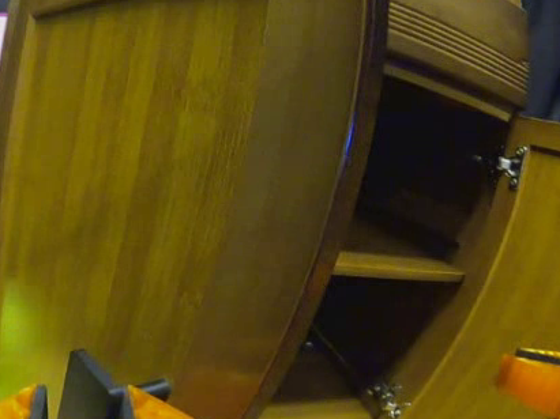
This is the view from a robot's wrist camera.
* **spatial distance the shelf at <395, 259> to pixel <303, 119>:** 411 millimeters
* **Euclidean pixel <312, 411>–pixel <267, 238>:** 554 millimeters
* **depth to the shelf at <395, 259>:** 512 millimeters
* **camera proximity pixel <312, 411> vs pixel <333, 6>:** pixel <333, 6>
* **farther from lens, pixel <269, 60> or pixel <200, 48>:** pixel <200, 48>
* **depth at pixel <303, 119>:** 135 millimeters
